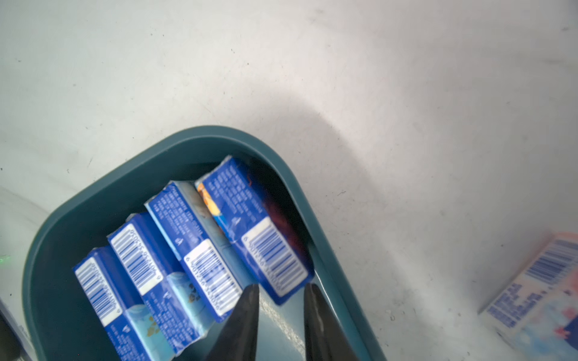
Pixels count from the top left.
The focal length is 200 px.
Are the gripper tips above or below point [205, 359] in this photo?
above
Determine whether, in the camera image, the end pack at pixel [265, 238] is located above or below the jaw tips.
above
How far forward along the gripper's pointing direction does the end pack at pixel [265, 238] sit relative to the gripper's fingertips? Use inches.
0.7 inches
